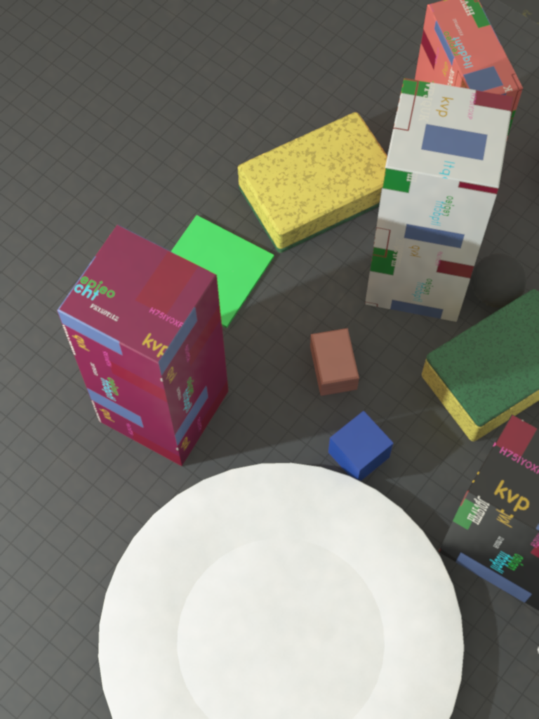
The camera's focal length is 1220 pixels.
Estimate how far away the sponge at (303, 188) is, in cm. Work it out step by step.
Real size ≈ 11.7 cm
Edge pixels: (253, 212), (383, 150)
Size in the image = √((383 - 253)² + (212 - 150)²) = 144 px
Distance from the camera = focal length · real size / size in the image = 1220 · 11.7 / 144 = 99.1 cm
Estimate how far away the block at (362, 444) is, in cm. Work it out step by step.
Real size ≈ 4.3 cm
Edge pixels: (339, 465), (380, 429)
Size in the image = √((380 - 339)² + (465 - 429)²) = 55 px
Distance from the camera = focal length · real size / size in the image = 1220 · 4.3 / 55 = 95.4 cm
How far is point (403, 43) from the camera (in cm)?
107.5
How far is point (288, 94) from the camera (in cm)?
105.4
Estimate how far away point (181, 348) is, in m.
0.770
